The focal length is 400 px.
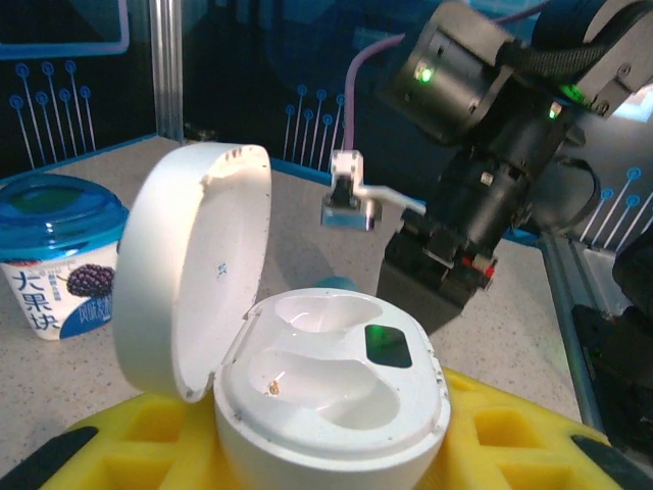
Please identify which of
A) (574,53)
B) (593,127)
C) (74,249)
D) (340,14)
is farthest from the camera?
(340,14)

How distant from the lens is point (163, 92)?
0.758 m

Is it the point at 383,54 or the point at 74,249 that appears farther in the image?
the point at 383,54

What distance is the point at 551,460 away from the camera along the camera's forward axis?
0.180 feet

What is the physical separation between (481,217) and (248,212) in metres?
0.200

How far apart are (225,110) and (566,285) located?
0.649 metres

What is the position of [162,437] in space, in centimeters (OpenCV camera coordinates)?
(-2.8, 3.3, 6.8)

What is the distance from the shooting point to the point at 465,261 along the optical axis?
23.9 cm

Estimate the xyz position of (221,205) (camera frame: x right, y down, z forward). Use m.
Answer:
(-0.020, -0.007, 0.076)

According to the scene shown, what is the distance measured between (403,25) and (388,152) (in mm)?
198

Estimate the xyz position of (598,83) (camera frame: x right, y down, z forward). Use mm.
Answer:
(150, -89, 216)

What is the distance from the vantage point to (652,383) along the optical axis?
35.2cm

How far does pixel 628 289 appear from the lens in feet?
1.126

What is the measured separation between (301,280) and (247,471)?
0.385 m

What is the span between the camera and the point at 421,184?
70.0 centimetres

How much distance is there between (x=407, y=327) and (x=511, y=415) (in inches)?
0.98

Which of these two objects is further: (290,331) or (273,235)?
(273,235)

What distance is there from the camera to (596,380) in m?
0.370

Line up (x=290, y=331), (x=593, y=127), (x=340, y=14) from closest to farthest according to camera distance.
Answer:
(x=290, y=331) < (x=593, y=127) < (x=340, y=14)

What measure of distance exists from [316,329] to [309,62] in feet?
2.210

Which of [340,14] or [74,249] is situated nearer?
[74,249]

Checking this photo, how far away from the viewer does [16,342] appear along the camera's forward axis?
0.311 meters

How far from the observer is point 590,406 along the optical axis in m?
0.347
